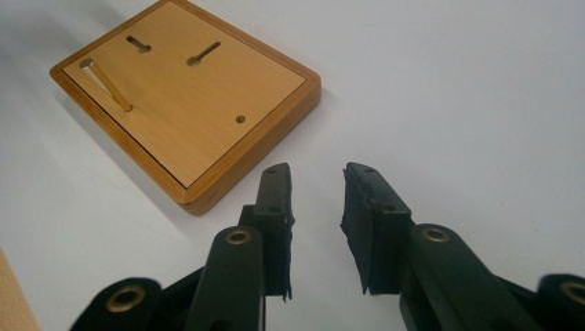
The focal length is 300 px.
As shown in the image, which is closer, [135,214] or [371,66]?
[135,214]

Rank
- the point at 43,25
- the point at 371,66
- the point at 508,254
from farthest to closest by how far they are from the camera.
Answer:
the point at 43,25
the point at 371,66
the point at 508,254

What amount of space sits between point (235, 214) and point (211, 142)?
0.046 metres

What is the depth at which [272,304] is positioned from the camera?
0.155 metres

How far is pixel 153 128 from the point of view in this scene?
0.628 ft

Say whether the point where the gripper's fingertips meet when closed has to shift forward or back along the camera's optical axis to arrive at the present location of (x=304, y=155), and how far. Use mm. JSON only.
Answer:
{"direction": "forward", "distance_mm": 85}

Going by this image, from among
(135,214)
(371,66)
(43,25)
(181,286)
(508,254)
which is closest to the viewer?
(181,286)

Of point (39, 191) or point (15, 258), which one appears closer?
point (15, 258)

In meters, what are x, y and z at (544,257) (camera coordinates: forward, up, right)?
(0.159, -0.049, 0.135)

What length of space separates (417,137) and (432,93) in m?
0.042

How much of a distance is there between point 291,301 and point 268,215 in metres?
0.098

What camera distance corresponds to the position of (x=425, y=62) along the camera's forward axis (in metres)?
0.230

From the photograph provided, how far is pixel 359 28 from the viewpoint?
9.99 inches

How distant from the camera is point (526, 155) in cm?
18.8

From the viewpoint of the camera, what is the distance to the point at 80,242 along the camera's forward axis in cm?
18.0

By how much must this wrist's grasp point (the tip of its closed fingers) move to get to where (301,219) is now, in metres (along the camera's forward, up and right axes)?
(0.064, -0.026, -0.003)

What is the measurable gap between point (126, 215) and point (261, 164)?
0.090 metres

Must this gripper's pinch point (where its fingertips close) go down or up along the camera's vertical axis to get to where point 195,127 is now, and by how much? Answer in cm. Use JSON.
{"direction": "up", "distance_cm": 3.0}

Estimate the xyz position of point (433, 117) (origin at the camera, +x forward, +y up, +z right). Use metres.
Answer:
(0.205, 0.033, 0.097)

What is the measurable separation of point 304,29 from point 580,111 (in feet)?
0.682

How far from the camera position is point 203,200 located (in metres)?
0.173

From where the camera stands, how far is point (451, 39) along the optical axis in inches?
9.46

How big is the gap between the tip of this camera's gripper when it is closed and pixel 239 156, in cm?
7.8

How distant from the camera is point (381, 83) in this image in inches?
8.78

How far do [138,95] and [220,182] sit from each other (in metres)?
0.091

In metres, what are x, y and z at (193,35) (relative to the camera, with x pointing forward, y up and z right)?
(0.231, 0.101, -0.076)

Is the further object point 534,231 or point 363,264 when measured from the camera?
point 534,231
